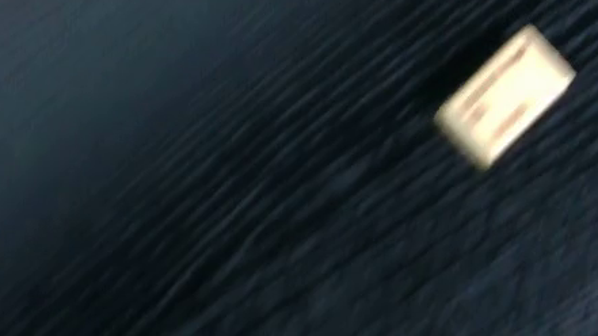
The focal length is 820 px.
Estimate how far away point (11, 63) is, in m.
0.243
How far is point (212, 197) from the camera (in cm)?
24.2
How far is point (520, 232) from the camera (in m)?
0.239
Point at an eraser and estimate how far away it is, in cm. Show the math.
Pixel: (505, 96)
Opposite edges: (455, 146), (554, 47)
Size in the image = √((554 − 455)² + (146 − 47)²) = 140 px
Physical size ≈ 3.9 cm
Distance = focal length × physical size / size in the image = 820 × 3.9 / 140 = 22.8 cm
